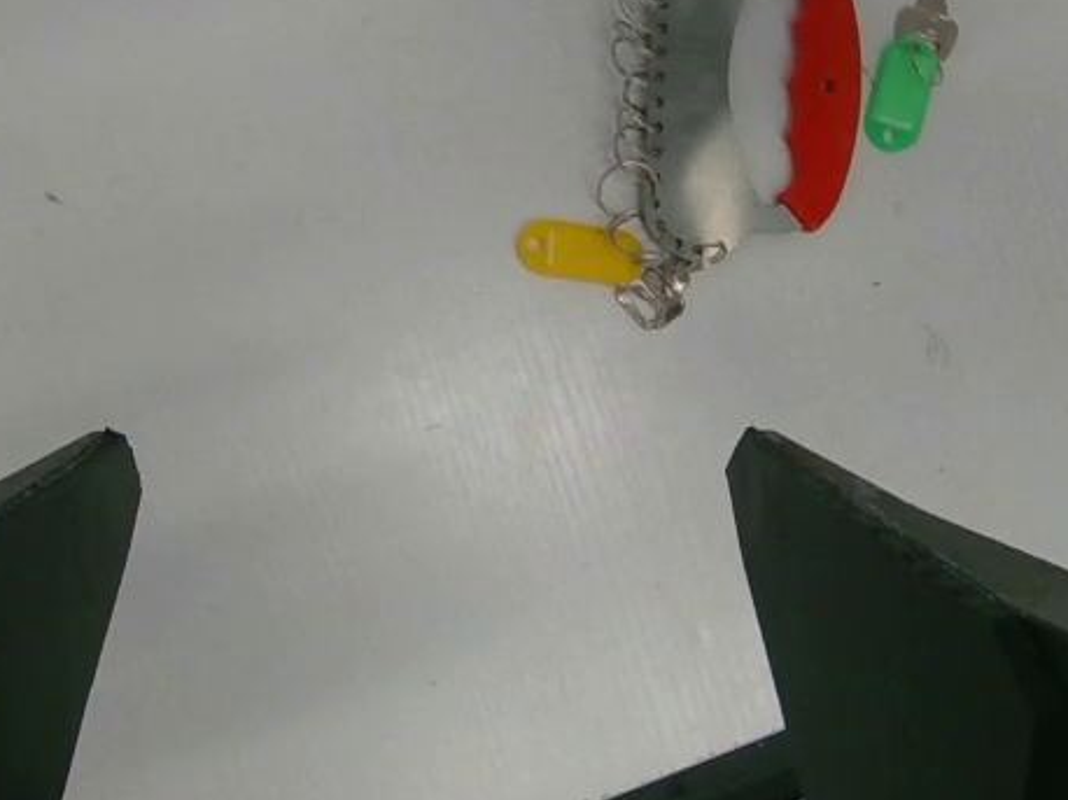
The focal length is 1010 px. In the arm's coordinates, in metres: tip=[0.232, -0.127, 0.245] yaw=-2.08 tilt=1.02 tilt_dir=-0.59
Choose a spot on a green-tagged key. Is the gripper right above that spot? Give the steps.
Green-tagged key: at (926, 29)
Spot straight below the gripper: (376, 465)
Gap right in the picture ≈ 0.224 m
Gap up in the picture ≈ 0.179 m
Picture right, in the arm's axes = (cos(yaw), sin(yaw)) = (cos(-2.08), sin(-2.08)) = (-0.487, -0.873)
Picture up, in the arm's axes = (-sin(yaw), cos(yaw)) = (0.873, -0.487)
Move = gap right × picture right + gap up × picture up = 0.224 × (-0.487, -0.873) + 0.179 × (0.873, -0.487) = (0.047, -0.283) m
New position = tip + move = (0.232, -0.127) + (0.047, -0.283) = (0.279, -0.410) m
Distance to move = √(0.047² + (-0.283)²) = 0.287 m
Lined up (within 0.02 m)? 0.287 ≥ 0.02, so no
